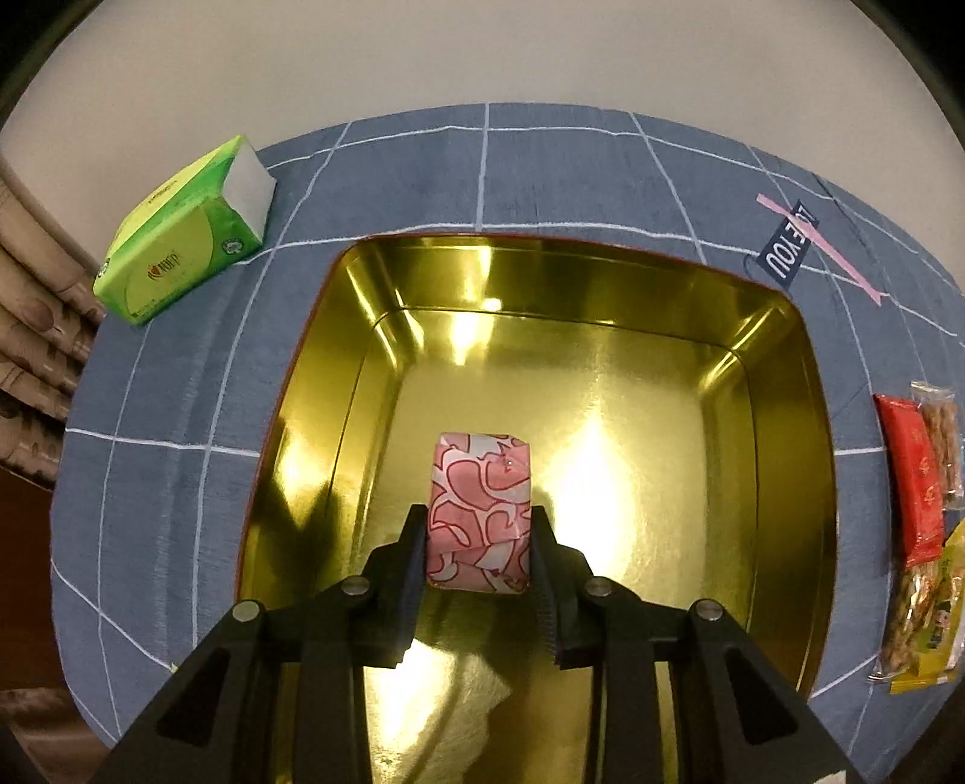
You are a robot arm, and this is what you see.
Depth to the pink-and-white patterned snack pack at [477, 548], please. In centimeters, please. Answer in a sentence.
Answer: The pink-and-white patterned snack pack at [477, 548] sits 10.5cm from the camera.
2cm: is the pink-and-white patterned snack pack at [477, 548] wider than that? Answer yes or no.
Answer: yes
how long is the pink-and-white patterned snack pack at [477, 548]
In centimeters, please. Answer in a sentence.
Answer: In real life, the pink-and-white patterned snack pack at [477, 548] is about 4.9cm long.
